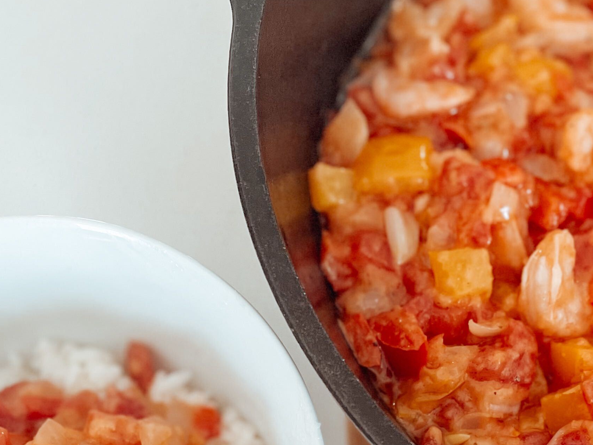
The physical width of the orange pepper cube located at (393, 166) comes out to 1.6 centimetres.
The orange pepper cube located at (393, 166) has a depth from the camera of 41.0 centimetres.
